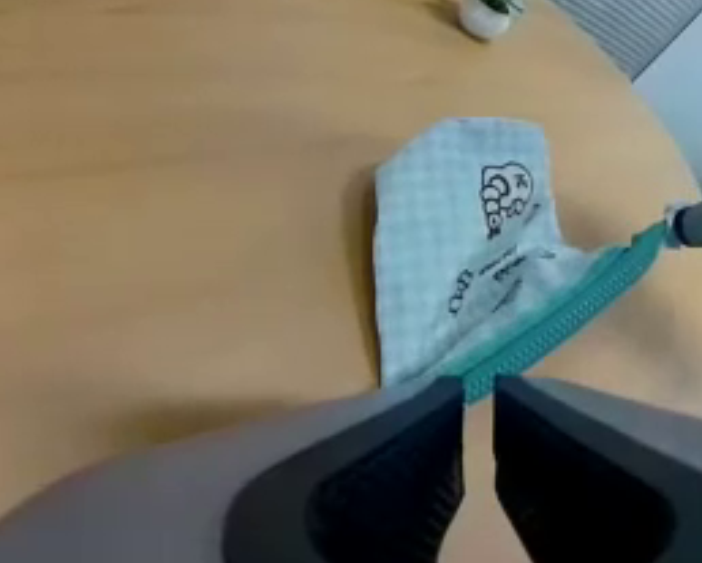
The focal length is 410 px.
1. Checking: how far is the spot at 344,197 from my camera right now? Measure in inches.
9.9 inches.
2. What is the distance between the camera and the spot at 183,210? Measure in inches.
8.5 inches.
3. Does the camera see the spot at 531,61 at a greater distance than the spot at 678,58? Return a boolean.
False
